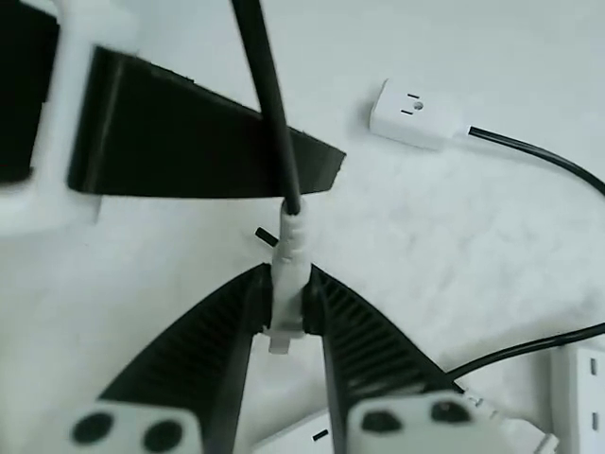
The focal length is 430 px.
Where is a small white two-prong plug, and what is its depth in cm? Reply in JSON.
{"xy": [287, 249], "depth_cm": 12.6}
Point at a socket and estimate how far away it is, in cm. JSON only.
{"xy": [412, 112], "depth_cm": 25.7}
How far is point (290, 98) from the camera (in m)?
0.298
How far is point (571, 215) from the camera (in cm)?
24.5
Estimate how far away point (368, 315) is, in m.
0.111
